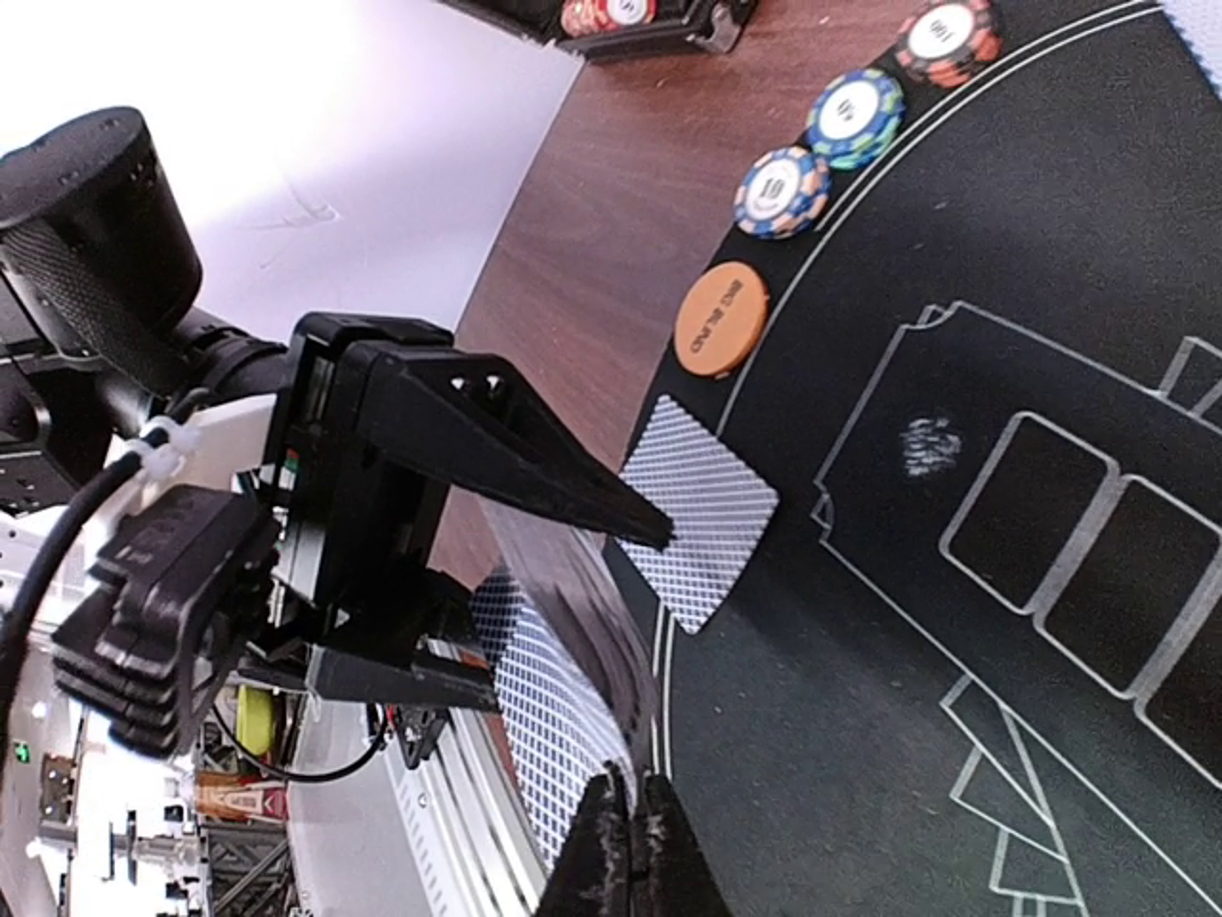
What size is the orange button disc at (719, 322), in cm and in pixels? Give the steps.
Real span ≈ 5.0 cm
Opposite edges: (693, 375), (748, 265)
Span in pixels = √((748 − 693)² + (375 − 265)²) = 123 px
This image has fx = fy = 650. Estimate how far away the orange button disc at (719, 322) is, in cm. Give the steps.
Depth = focal length × real span / span in pixels = 650 × 5.0 / 123 = 26.4 cm
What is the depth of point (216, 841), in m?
2.516
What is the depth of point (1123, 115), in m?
0.132
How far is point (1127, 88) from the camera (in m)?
0.131
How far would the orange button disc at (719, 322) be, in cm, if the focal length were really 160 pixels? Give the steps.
Depth = focal length × real span / span in pixels = 160 × 5.0 / 123 = 6.5 cm
